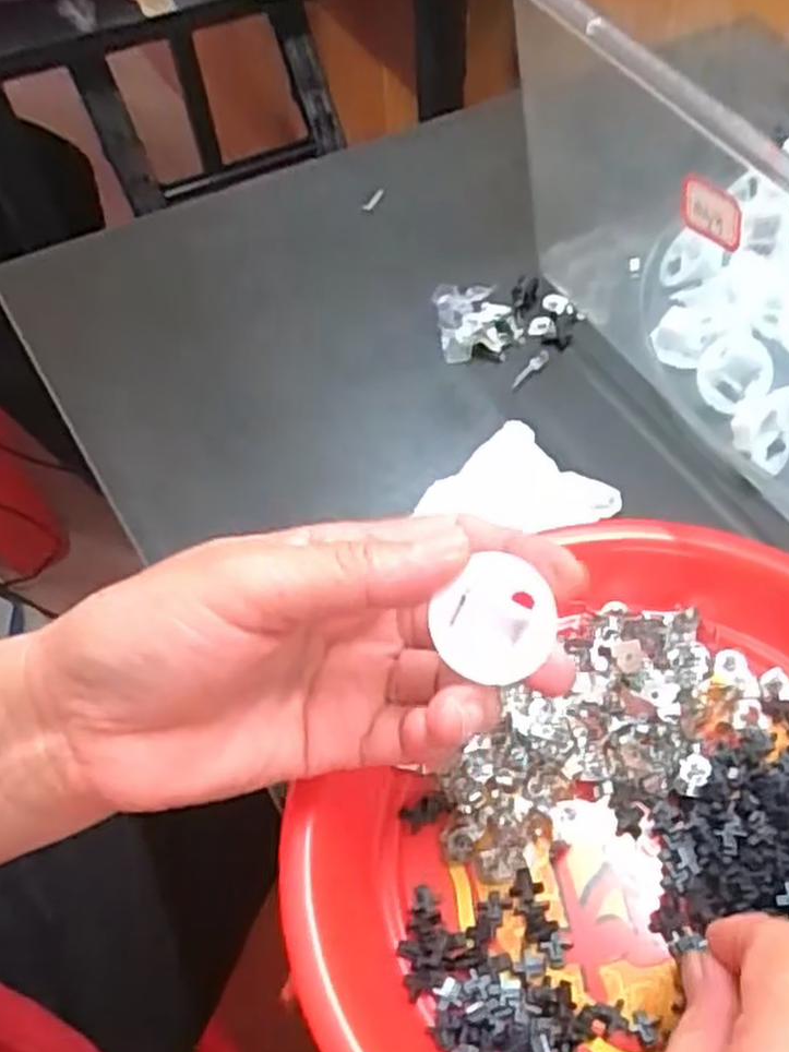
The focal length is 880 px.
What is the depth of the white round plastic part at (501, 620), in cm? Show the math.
Endpoints: (497, 551), (497, 688)
True size ~ 3.7 cm
Size in the image = 688 - 551 = 137 px
Depth = focal length * true size / size in the image = 880 * 3.7 / 137 = 23.8 cm
